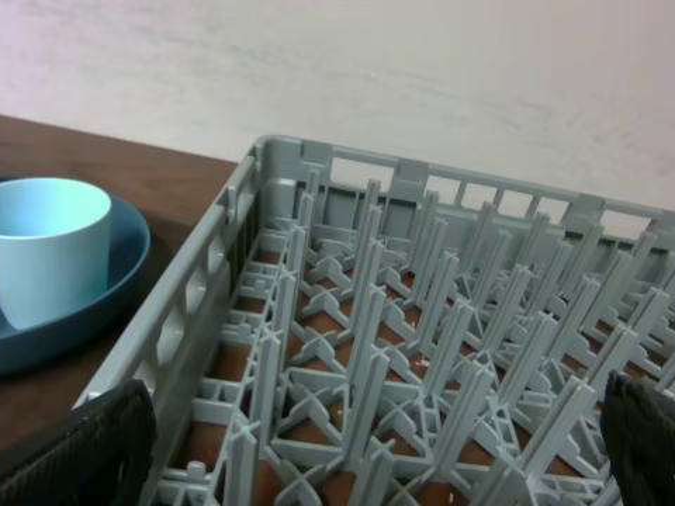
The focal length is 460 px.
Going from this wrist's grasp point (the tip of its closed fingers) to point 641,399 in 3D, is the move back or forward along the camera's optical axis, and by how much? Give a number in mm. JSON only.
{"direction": "back", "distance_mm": 19}

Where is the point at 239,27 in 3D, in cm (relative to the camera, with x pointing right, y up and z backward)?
(-11.2, 26.0, -53.0)

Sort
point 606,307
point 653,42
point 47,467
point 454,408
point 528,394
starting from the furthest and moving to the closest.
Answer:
point 653,42 > point 606,307 > point 528,394 > point 454,408 > point 47,467

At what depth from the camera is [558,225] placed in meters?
0.455

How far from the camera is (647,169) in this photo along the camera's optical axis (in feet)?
1.829

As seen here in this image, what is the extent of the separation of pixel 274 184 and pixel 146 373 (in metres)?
0.267

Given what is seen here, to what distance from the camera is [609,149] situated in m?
0.551

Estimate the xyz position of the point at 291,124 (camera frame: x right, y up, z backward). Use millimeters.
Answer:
(-57, 162, -579)

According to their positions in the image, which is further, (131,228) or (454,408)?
(131,228)

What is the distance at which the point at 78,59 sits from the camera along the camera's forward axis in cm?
56.7

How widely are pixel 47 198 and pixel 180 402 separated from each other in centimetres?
16.4

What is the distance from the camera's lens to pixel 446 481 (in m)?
0.259

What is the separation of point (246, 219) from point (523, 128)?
1.215 ft

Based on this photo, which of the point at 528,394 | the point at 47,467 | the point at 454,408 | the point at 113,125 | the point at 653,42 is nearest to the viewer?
the point at 47,467

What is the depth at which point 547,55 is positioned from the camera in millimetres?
508

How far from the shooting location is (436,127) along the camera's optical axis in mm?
561

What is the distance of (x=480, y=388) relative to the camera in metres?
0.233

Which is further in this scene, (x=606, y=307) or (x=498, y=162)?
(x=498, y=162)

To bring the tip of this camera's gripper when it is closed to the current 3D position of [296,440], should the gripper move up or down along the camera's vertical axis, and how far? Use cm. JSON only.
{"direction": "down", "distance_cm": 7.5}

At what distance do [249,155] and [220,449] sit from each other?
8.84 inches

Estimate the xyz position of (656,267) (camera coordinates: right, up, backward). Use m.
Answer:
(0.349, -0.016, -0.475)

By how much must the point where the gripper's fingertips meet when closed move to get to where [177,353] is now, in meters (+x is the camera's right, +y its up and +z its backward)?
(-0.088, -0.018, -0.147)

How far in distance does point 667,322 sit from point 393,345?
0.968 feet

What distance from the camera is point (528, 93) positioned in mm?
529

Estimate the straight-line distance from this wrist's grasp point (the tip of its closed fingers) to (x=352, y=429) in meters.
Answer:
0.167

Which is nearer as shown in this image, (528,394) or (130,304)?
(528,394)

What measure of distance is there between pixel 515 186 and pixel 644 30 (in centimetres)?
25.4
